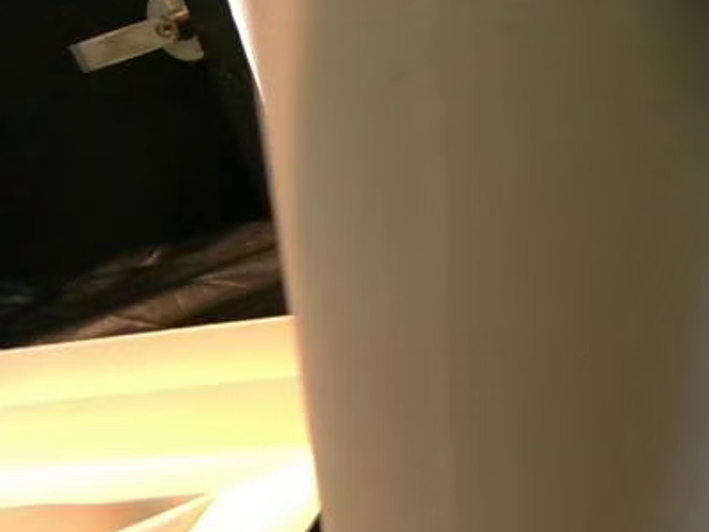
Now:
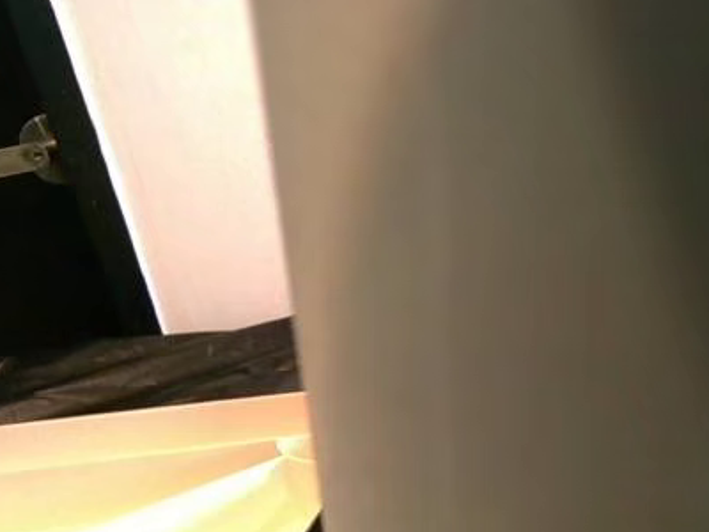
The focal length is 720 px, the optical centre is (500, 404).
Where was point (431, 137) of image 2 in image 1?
out of view
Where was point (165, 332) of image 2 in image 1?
hidden
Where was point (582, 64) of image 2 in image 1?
out of view
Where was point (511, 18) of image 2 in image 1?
out of view
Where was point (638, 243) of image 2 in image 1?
out of view
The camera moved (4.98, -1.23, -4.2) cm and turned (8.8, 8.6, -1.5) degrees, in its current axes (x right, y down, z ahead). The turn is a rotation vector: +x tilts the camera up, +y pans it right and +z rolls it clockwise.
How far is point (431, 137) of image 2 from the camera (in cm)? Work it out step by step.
In image 1: out of view, so can't triangulate
Depth by eye ~ 4.4 cm
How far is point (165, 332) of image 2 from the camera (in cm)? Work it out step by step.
In image 1: hidden, so can't triangulate
Depth by eye ~ 60.5 cm
